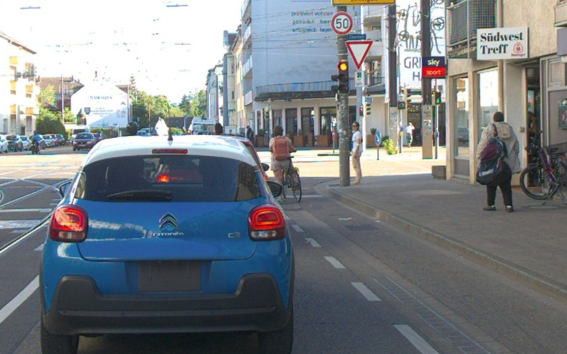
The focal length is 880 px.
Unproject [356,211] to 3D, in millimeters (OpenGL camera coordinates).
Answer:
(1441, -633, -17357)

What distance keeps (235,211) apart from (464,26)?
15.3 meters

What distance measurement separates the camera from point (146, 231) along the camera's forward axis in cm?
555

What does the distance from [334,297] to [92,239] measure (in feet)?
11.1

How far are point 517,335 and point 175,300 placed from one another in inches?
109

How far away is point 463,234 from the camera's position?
12.0 metres

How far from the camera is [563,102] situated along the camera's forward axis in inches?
636

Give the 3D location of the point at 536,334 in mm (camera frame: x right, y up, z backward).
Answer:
(1933, -1141, -6853)

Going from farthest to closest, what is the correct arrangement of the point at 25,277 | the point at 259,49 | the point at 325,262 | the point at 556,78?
1. the point at 259,49
2. the point at 556,78
3. the point at 325,262
4. the point at 25,277

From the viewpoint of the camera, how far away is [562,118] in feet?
53.3

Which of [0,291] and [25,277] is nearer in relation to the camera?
[0,291]

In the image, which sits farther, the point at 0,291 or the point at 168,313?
the point at 0,291

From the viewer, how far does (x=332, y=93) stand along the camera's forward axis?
7427 centimetres

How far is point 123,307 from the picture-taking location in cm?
542

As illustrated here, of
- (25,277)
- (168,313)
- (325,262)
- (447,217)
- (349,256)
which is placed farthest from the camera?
(447,217)

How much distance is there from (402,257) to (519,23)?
8.83 m

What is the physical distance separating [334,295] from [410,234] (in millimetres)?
4936

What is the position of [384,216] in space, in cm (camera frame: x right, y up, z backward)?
(179, -67, -1573)

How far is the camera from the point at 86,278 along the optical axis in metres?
5.49

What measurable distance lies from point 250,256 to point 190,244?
39 cm

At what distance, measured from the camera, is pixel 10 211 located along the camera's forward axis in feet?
55.3

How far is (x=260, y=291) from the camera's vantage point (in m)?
5.56

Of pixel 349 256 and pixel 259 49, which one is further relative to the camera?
pixel 259 49
